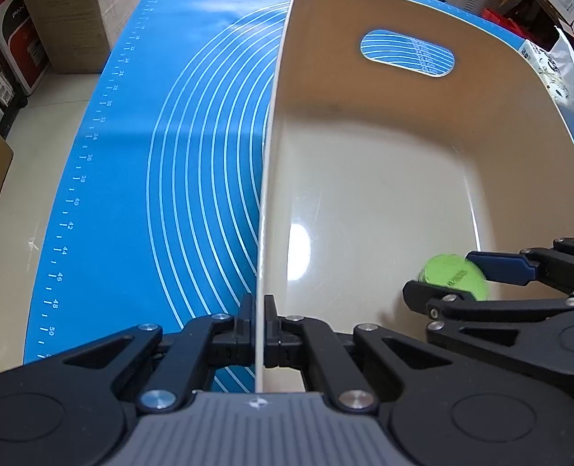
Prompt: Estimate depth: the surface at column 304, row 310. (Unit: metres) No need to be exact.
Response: The surface at column 304, row 310 appears at a camera distance of 0.22 m.

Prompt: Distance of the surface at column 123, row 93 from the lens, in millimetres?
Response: The camera is separated from the surface at column 123, row 93 by 263 mm.

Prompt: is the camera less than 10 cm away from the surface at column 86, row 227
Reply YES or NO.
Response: NO

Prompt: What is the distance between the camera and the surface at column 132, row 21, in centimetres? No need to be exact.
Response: The camera is separated from the surface at column 132, row 21 by 30 cm.

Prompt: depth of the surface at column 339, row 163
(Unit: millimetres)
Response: The surface at column 339, row 163 sits 265 mm from the camera.

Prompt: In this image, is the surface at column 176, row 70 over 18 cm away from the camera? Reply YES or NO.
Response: YES

